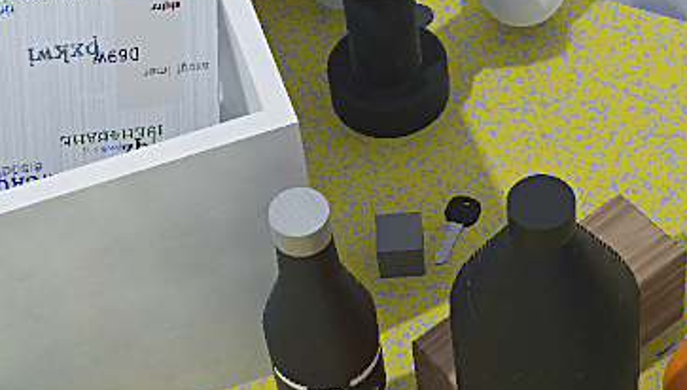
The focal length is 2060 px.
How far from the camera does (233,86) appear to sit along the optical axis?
4.030 feet

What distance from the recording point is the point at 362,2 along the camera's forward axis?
1.25 m

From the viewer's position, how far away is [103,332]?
1.15 m

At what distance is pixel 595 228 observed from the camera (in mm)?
1186
